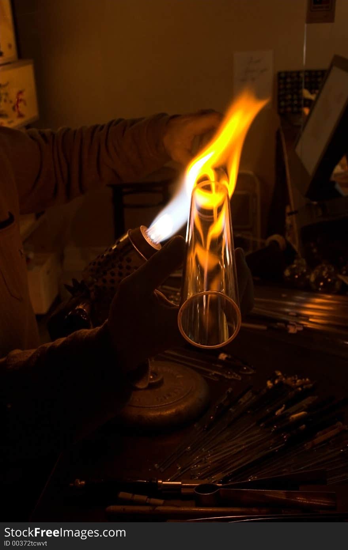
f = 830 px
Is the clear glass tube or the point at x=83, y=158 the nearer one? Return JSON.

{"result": "clear glass tube"}

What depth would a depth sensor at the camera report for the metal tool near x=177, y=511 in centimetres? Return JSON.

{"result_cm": 91.7}

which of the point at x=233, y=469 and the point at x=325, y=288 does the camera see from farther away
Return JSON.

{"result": "point at x=325, y=288"}

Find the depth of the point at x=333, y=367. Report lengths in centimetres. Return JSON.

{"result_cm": 119.7}

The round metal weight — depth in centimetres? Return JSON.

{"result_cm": 109.2}

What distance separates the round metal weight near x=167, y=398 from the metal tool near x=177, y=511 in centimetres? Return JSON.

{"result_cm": 20.1}

